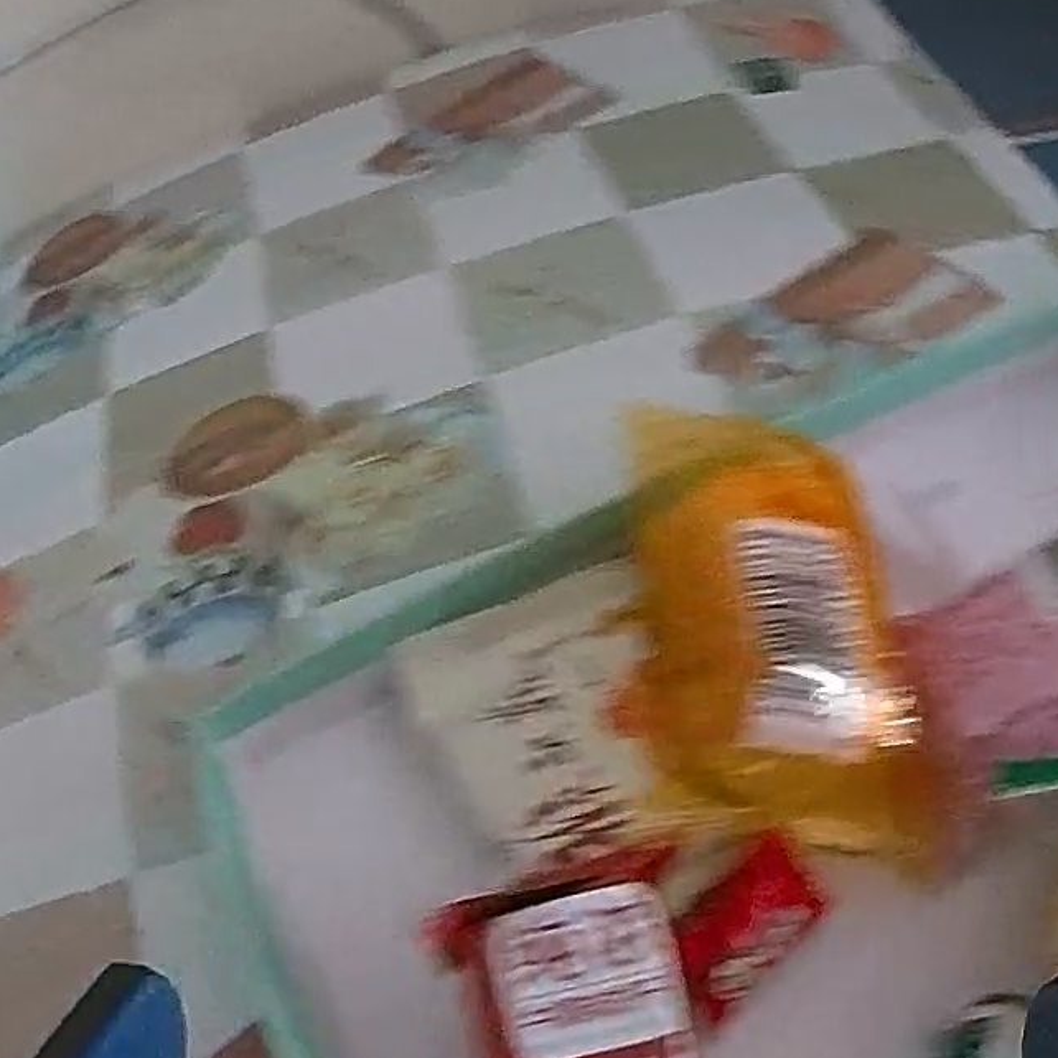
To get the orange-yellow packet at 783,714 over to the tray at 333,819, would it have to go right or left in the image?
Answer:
left
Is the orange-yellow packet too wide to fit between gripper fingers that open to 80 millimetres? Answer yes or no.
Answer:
no
